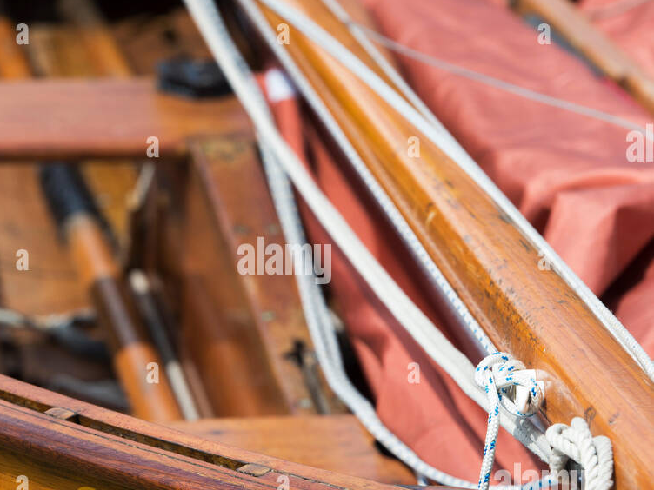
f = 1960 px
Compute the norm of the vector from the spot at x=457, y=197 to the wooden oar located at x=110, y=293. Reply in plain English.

A straight line from the spot at x=457, y=197 to the wooden oar located at x=110, y=293 would be 0.7 m long.

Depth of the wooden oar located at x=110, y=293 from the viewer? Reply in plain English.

The z-distance from the camera to the wooden oar located at x=110, y=293 is 2.2 m.

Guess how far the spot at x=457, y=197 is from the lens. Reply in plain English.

In this image, the depth of the spot at x=457, y=197 is roughly 1.5 m.

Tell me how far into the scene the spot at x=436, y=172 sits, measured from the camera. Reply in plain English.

The spot at x=436, y=172 appears at a camera distance of 1.6 m.

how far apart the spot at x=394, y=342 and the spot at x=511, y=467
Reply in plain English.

The distance separating the spot at x=394, y=342 and the spot at x=511, y=467 is roughly 0.2 m.

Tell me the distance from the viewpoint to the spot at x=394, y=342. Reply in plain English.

From the lens, the spot at x=394, y=342 is about 1.6 m away.

